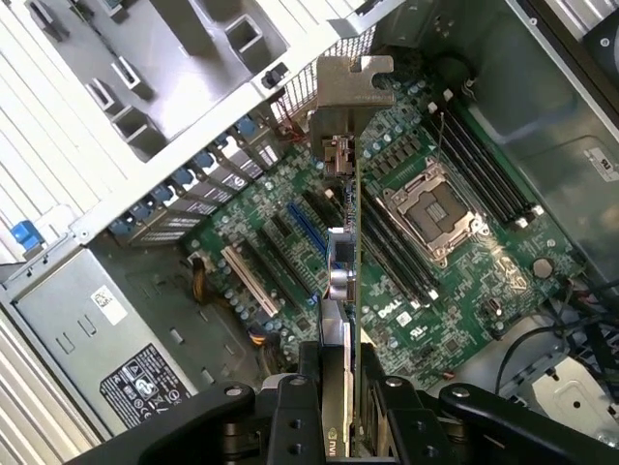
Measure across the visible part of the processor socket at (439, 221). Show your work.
Actual size ≈ 8.2 cm
Opposite edges: (410, 182), (457, 245)
Apparent size = sqrt((457 - 410)^2 + (245 - 182)^2) = 79 px
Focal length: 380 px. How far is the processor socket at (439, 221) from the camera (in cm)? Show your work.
Depth = focal length * actual size / apparent size = 380 * 8.2 / 79 = 39.4 cm
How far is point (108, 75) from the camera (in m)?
0.415
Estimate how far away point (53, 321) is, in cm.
26.2
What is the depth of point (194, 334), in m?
0.314
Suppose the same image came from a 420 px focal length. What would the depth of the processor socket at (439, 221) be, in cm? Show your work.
Depth = focal length * actual size / apparent size = 420 * 8.2 / 79 = 43.6 cm
